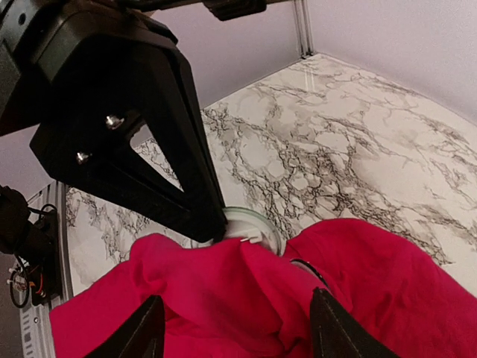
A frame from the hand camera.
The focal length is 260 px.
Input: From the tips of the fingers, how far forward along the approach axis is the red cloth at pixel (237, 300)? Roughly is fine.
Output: Around 11 millimeters
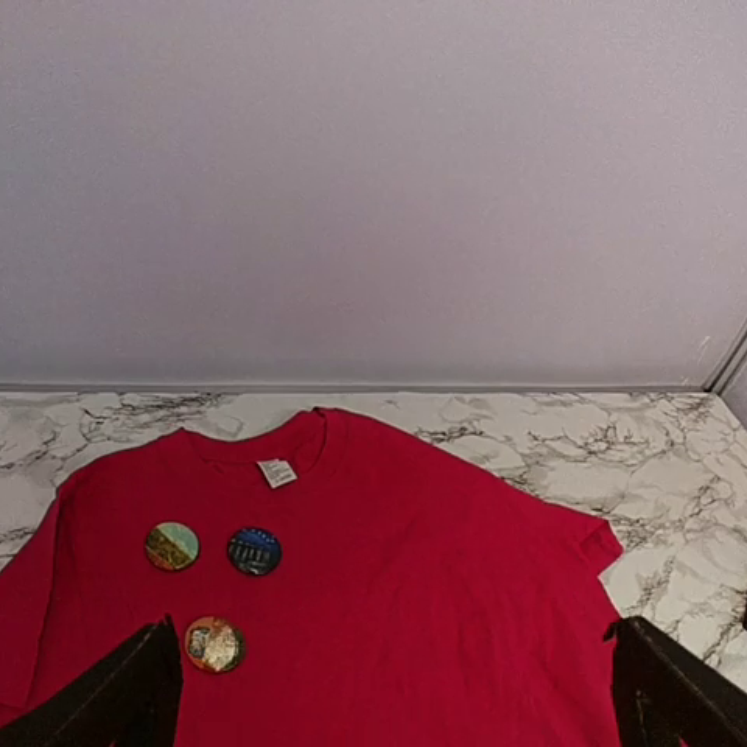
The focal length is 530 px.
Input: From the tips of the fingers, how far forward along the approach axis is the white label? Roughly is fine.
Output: Around 327 millimeters
